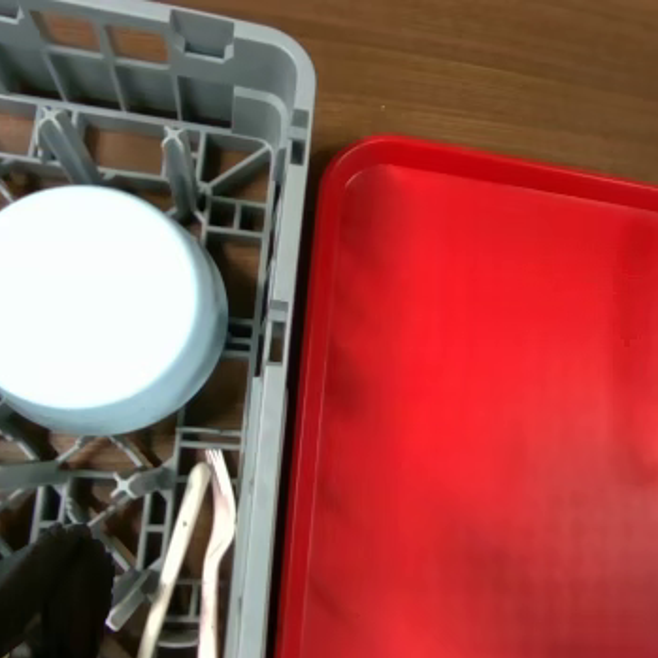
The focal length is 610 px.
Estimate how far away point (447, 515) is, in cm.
36.8
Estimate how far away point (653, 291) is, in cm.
43.4
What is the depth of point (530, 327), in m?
0.41
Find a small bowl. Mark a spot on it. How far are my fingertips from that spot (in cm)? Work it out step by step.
Where the fingertips would meet: at (397, 557), depth ≈ 9.5 cm
Small bowl: at (89, 291), depth ≈ 25.4 cm
Ahead = object depth − fingertip depth = 25.4 − 9.5 = 15.9 cm
Right of the fingertips ≈ -13.0 cm
Down from the fingertips ≈ -5.5 cm
Total distance = √(ahead² + right² + down²) = √(15.9² + (-13.0)² + (-5.5)²) = 21.3 cm
